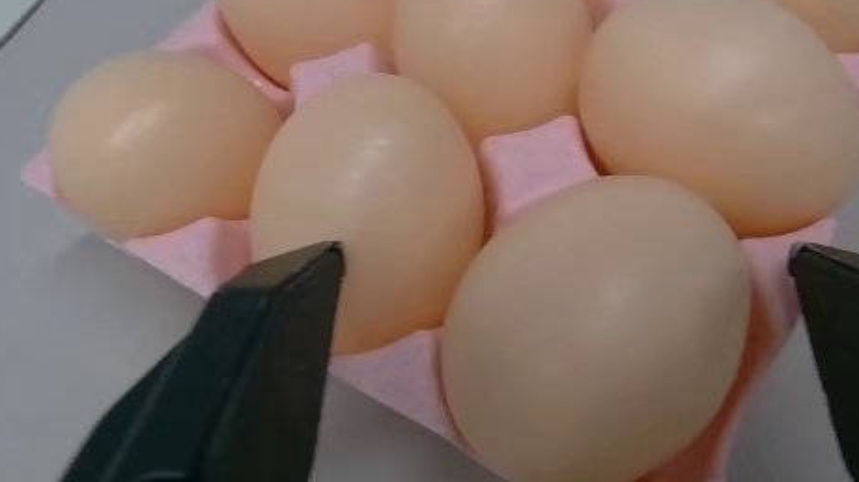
Width across the egg seen at column 159, row 135, please.
3.8 cm
Give me the range from the camera to the egg seen at column 159, row 135.
12.1 cm
